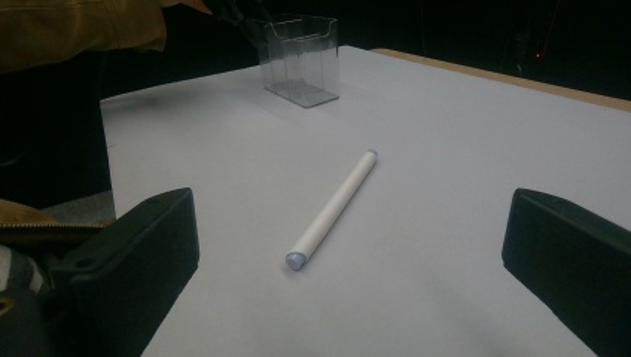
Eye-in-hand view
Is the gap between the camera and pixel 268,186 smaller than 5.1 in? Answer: No
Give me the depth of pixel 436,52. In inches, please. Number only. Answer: 61.2
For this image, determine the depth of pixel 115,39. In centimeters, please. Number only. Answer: 41.8
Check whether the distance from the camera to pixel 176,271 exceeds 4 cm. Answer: Yes
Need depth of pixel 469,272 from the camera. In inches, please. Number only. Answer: 7.5
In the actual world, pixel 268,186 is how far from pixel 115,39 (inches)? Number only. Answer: 12.6
